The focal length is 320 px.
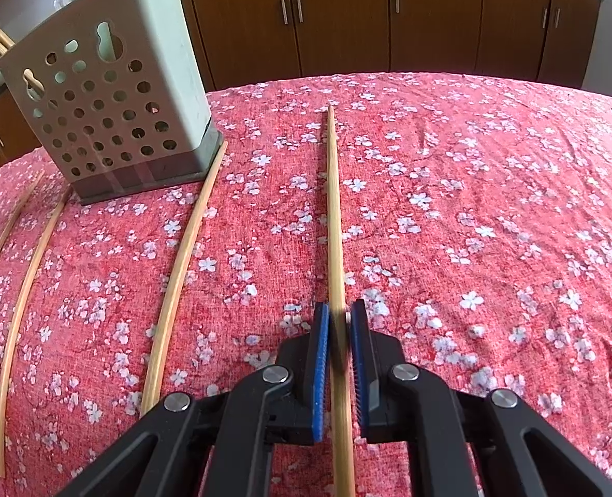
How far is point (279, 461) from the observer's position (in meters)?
0.099

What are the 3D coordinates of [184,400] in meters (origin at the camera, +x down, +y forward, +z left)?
(0.037, 0.068, 0.031)

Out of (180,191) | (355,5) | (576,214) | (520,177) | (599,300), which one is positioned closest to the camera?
(599,300)

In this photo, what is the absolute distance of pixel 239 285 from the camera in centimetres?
14.9

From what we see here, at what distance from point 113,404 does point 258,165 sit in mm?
166

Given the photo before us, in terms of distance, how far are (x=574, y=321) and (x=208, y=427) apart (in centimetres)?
15.2

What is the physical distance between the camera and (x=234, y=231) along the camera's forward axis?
17.1cm

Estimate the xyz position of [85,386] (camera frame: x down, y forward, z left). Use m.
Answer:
(0.071, 0.123, 0.114)

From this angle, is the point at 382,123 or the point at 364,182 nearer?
the point at 364,182

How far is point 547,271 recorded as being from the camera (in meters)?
0.125

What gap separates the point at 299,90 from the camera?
0.871ft

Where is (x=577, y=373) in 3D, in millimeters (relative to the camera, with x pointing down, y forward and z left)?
(57, 92, -114)

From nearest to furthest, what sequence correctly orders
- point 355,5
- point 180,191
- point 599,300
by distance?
1. point 599,300
2. point 180,191
3. point 355,5

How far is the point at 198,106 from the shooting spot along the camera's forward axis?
0.187m

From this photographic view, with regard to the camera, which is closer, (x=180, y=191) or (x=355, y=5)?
(x=180, y=191)

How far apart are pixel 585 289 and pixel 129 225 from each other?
26.9 cm

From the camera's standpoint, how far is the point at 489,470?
0.049 metres

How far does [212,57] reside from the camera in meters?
1.102

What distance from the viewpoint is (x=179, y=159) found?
19.2cm

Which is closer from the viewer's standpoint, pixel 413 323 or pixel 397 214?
pixel 413 323

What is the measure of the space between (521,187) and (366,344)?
15.1 centimetres

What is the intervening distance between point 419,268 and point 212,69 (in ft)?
4.382

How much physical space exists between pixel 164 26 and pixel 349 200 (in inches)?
5.70
